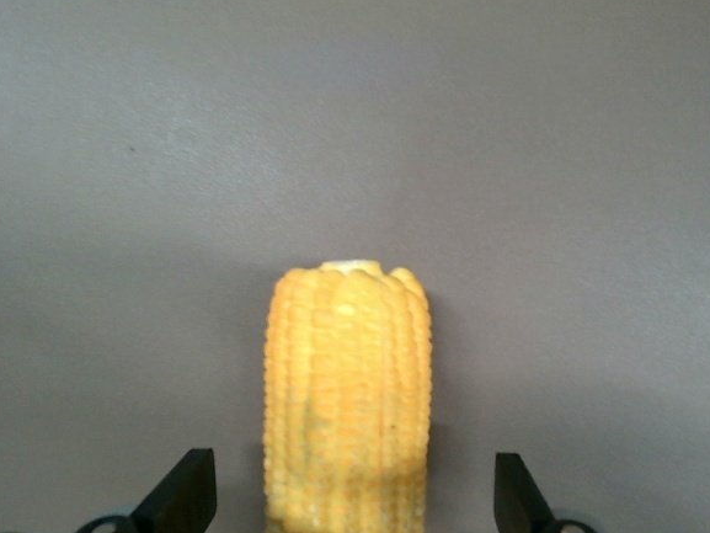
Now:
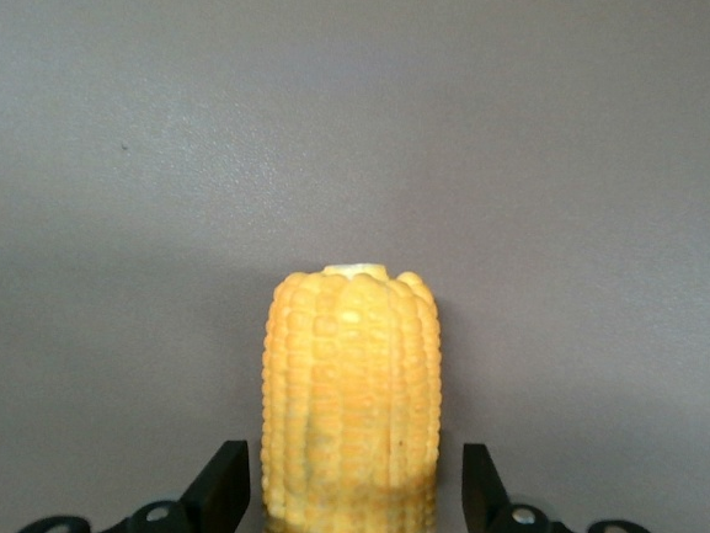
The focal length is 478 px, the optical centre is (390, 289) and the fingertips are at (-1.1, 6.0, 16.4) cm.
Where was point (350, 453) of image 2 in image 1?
[346, 436]
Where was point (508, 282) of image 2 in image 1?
[497, 277]
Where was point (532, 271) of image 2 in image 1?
[519, 267]
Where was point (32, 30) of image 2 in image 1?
[44, 36]
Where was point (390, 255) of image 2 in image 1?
[385, 251]
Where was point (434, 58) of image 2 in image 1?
[426, 62]
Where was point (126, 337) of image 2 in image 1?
[135, 329]
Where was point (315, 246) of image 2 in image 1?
[314, 243]
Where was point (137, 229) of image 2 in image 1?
[145, 227]
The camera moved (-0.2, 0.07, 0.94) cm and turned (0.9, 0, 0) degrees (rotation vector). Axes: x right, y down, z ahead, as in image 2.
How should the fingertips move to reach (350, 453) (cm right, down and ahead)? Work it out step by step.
In image 1: (346, 436)
Lens distortion: small
With the camera's turn undone = (346, 436) rotated by (-0.9, 0, 0) degrees = (346, 444)
Parallax in y = 444 - 453 = -9 px, too small to triangulate
Estimated depth: about 12.0 cm
Right of the camera = (x - centre x) * depth / focal length = (350 - 390) * 12.0 / 478 = -1.0 cm
Down from the camera = (y - centre y) * depth / focal length = (453 - 289) * 12.0 / 478 = 4.1 cm
Offset = (right, down, depth) - fingertips = (-1.0, 4.1, 12.0) - (-1.1, 6.0, 16.4) = (0.1, -1.9, -4.4) cm
Would closing now pinch that exact spot? no
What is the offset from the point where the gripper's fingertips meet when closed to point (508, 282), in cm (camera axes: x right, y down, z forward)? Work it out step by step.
In image 1: (497, 277)
Lens distortion: small, but there's too little parallax to triangulate reliably
Estimated depth: about 16.4 cm
Right of the camera = (x - centre x) * depth / focal length = (508 - 390) * 16.4 / 478 = 4.0 cm
Down from the camera = (y - centre y) * depth / focal length = (282 - 289) * 16.4 / 478 = -0.2 cm
Offset = (right, down, depth) - fingertips = (4.0, -0.2, 16.4) - (-1.1, 6.0, 16.4) = (5.1, -6.2, 0.0) cm
Would closing now pinch that exact spot? no
